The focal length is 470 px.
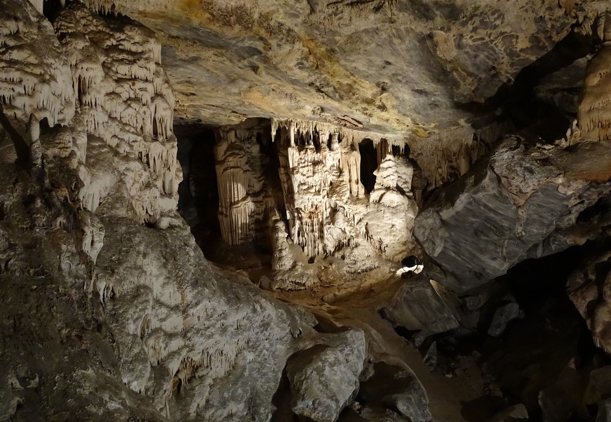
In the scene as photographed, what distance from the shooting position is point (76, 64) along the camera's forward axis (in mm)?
5504

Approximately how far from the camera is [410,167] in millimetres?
11523

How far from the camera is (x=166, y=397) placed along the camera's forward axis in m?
5.18

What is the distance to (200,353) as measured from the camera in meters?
5.92

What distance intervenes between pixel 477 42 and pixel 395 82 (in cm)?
163

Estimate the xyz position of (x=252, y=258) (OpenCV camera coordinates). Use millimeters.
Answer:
(-1365, 1225, 12031)

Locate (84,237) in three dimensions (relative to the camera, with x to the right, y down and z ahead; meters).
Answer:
(-2.01, 0.24, 4.28)

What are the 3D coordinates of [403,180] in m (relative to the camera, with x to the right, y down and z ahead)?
(2.40, -0.75, 11.54)

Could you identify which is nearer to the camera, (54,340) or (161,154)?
(54,340)

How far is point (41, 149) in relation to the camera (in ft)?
13.8

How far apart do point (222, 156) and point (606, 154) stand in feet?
28.3

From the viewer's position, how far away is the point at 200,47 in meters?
7.46

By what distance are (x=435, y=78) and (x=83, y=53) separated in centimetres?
587

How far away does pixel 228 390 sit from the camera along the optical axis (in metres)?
6.15

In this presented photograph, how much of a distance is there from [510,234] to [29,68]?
26.4 ft

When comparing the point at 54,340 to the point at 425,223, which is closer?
the point at 54,340

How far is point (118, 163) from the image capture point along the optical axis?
565cm

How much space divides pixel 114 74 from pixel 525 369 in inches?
351

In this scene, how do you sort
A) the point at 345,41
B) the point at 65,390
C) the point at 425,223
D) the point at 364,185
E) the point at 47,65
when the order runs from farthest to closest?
the point at 364,185 > the point at 425,223 > the point at 345,41 > the point at 47,65 > the point at 65,390

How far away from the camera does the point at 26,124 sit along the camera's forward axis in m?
4.35

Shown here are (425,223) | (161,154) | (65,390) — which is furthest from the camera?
(425,223)

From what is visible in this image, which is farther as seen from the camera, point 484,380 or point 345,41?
point 484,380

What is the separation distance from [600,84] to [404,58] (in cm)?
297
